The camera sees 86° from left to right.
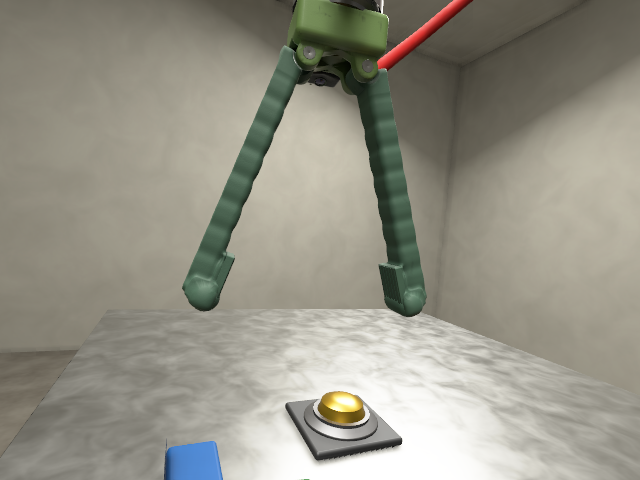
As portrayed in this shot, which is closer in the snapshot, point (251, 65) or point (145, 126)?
point (145, 126)

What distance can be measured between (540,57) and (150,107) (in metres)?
3.476

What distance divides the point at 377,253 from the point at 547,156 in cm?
178.8

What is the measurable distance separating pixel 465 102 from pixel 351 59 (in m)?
4.280

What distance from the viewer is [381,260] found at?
3.783 metres

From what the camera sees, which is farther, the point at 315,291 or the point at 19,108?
the point at 315,291

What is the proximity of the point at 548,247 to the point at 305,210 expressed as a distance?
85.86 inches

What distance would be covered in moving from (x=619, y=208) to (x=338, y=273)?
233.6cm

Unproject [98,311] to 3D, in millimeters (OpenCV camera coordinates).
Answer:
(-1782, 575, 2763)

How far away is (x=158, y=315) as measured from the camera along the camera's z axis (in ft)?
2.959

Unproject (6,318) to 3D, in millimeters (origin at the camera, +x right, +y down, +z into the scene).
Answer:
(-2316, 580, 2537)

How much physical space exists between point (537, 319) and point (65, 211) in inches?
156.13

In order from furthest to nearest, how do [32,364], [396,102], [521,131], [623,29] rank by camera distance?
[396,102] → [521,131] → [623,29] → [32,364]

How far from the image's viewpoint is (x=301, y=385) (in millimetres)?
573

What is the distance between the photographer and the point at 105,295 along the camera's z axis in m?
2.775

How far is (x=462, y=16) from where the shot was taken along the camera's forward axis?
124.09 inches

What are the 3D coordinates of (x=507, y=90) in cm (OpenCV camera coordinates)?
(187.7, -149.7, 343.8)

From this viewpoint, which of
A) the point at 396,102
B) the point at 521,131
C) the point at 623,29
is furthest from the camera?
the point at 396,102

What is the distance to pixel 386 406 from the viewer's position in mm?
528

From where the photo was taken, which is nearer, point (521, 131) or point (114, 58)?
point (114, 58)

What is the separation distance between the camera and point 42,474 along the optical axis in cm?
33.1

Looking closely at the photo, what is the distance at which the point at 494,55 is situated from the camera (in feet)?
11.866

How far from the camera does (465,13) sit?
3107 millimetres
